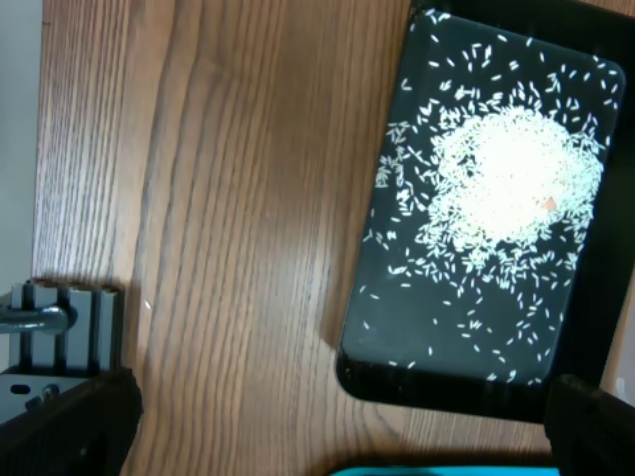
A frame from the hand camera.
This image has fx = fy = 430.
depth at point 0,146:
785 mm.
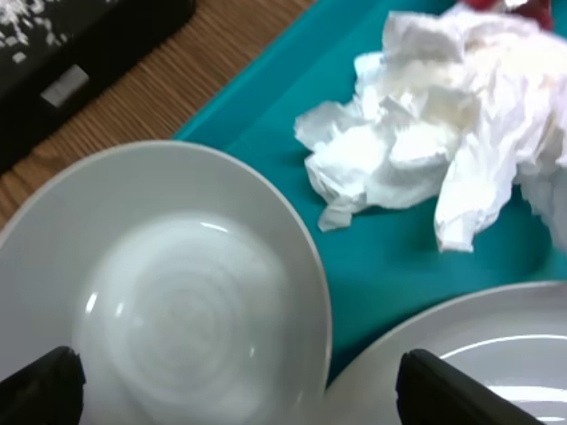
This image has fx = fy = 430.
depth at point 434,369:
83 mm.
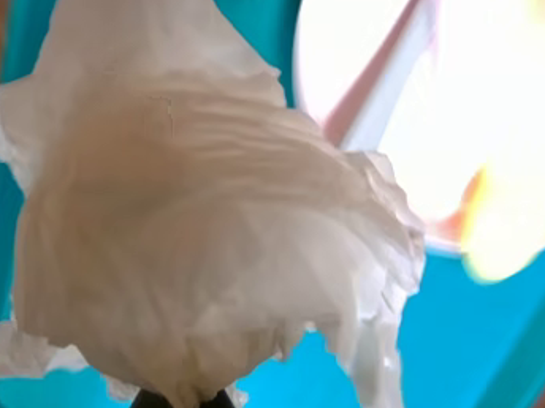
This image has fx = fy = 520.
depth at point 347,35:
218 mm.
